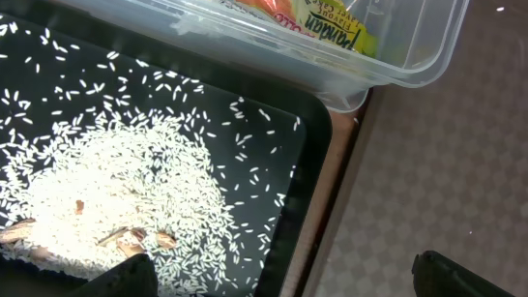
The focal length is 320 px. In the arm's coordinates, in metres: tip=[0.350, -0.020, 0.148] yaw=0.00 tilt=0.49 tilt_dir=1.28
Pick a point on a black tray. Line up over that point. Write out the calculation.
Black tray: at (11, 284)
Spot straight below the gripper: (252, 203)
Gap right in the picture ≈ -0.167 m
Gap up in the picture ≈ -0.054 m
Picture right, in the arm's axes = (cos(yaw), sin(yaw)) = (cos(0.00), sin(0.00)) = (1.000, 0.000)
Picture up, in the arm's axes = (-sin(yaw), cos(yaw)) = (0.000, 1.000)
Move = gap right · picture right + gap up · picture up = -0.167 · (1.000, 0.000) + (-0.054) · (0.000, 1.000) = (-0.167, -0.054) m
Target = tip + move = (0.350, -0.020) + (-0.167, -0.054) = (0.183, -0.074) m
Distance to move = √((-0.167)² + (-0.054)²) = 0.176 m
Lined up before moving (within 0.02 m)? 0.176 ≥ 0.02, so no
